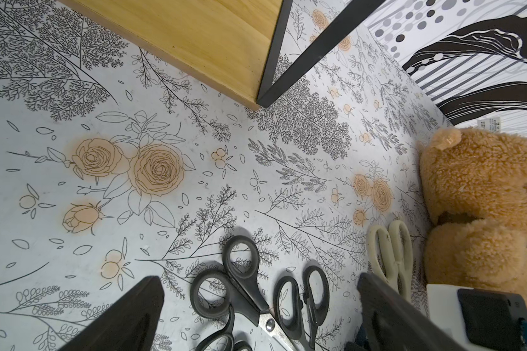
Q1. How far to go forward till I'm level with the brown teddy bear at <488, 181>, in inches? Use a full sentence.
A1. The axial distance from the jaws to the brown teddy bear at <488, 181> is 6.4 in.

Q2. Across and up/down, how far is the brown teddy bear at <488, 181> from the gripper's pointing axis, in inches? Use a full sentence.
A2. To center the brown teddy bear at <488, 181> on the tool axis, the gripper moves 11.3 in right and 1.9 in down.

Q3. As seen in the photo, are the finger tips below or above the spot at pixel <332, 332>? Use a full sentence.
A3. The finger tips appear above the spot at pixel <332, 332> in the photo.

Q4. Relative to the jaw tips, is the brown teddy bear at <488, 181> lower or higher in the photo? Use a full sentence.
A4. In the photo, the brown teddy bear at <488, 181> appears higher than the jaw tips.

